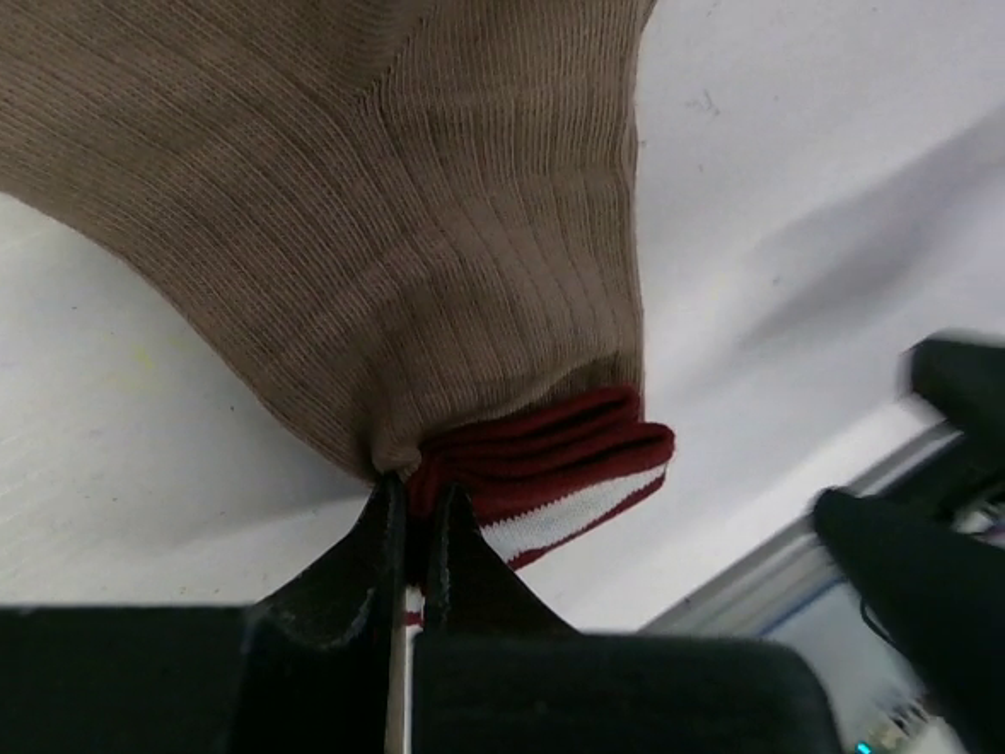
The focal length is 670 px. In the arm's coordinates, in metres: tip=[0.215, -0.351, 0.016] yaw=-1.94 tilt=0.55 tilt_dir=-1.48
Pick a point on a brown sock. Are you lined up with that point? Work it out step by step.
Brown sock: at (340, 222)
Where the gripper would land: (415, 473)
Error right in the picture ~ -0.015 m
Error up in the picture ~ 0.065 m
Picture right, in the arm's axes = (cos(yaw), sin(yaw)) = (cos(-1.94), sin(-1.94)) = (-0.361, -0.933)
Picture up, in the arm's axes = (-sin(yaw), cos(yaw)) = (0.933, -0.361)
Move = error right * picture right + error up * picture up = -0.015 * (-0.361, -0.933) + 0.065 * (0.933, -0.361) = (0.066, -0.009) m
Target = tip + move = (0.215, -0.351) + (0.066, -0.009) = (0.281, -0.360) m
Length of the move = sqrt(0.066**2 + (-0.009)**2) = 0.067 m
Lined up (within 0.02 m)? 0.067 >= 0.02, so no
